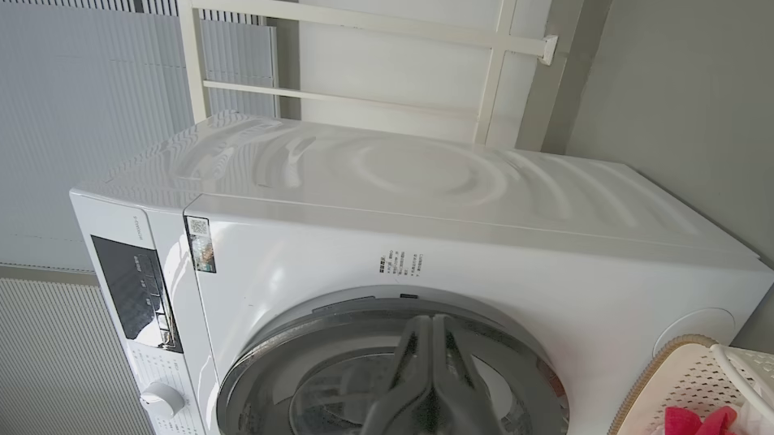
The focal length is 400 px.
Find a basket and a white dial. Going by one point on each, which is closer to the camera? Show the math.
Basket: pixel (702, 376), depth ≈ 47.4 cm
White dial: pixel (162, 400), depth ≈ 55.2 cm
Comparison: 47.4 < 55.2
Closer: basket
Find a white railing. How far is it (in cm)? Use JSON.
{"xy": [497, 39], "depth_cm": 105.2}
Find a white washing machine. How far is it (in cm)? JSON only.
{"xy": [284, 232], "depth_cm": 41.6}
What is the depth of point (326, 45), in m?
1.089
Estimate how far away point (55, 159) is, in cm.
120.8
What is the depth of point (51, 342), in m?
1.566
